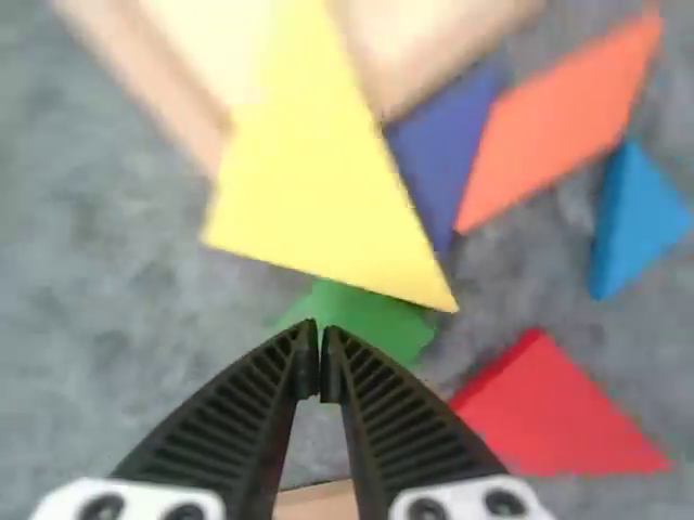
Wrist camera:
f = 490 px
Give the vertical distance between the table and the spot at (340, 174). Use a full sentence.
Measured up from the table, the spot at (340, 174) is at 24 millimeters.
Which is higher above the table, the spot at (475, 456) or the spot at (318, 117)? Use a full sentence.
Of the spot at (475, 456) and the spot at (318, 117), the spot at (475, 456) is higher.
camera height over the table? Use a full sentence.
The camera is 138 millimeters above the table.
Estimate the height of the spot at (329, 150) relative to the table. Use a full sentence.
The spot at (329, 150) is 23 millimeters above the table.
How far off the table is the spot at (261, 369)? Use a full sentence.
The spot at (261, 369) is 39 millimeters above the table.
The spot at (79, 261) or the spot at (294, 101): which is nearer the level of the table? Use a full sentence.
Of the spot at (79, 261) and the spot at (294, 101), the spot at (79, 261) is lower.
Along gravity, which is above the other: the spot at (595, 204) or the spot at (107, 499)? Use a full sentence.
Of the spot at (595, 204) and the spot at (107, 499), the spot at (107, 499) is higher.
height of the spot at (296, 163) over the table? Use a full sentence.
The spot at (296, 163) is 24 millimeters above the table.
